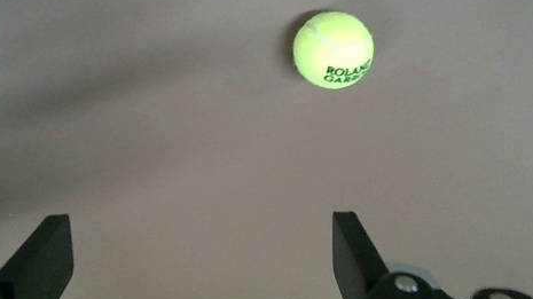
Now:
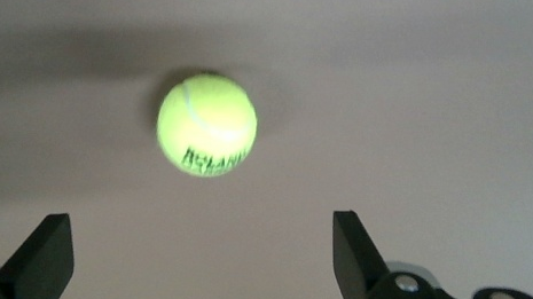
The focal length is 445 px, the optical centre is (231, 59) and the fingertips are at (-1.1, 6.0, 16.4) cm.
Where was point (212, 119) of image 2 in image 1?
[340, 39]
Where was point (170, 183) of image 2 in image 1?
[312, 111]
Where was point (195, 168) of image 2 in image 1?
[336, 80]
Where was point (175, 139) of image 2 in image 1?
[315, 62]
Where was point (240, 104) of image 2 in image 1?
[355, 25]
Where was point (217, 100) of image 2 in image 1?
[338, 25]
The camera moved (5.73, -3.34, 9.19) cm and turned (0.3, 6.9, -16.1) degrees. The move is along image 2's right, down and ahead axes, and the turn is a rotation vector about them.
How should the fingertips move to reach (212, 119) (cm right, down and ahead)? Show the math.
Match in image 1: (340, 39)
Lens distortion: small
With the camera's turn undone = (340, 39) rotated by (-0.3, -6.9, 16.1) degrees = (286, 65)
Disparity in x = 286 - 212 = 74 px
Pixels from centre = 286 - 231 = 55 px
Depth = (focal length * move right - pixels from centre * move ahead) / disparity = (445 * 5.73 - 55 * 9.19) / 74 = (2549.85 - 505.45) / 74 = 2044.4 / 74 = 27.6 cm
Right of the camera = (x - centre x) * depth / focal length = (212 - 231) * 27.6 / 445 = -1.2 cm
Down from the camera = (y - centre y) * depth / focal length = (119 - 59) * 27.6 / 445 = 3.7 cm
Offset = (right, down, depth) - fingertips = (-1.2, 3.7, 27.6) - (-1.1, 6.0, 16.4) = (-0.1, -2.3, 11.2) cm
Between the fingers? no
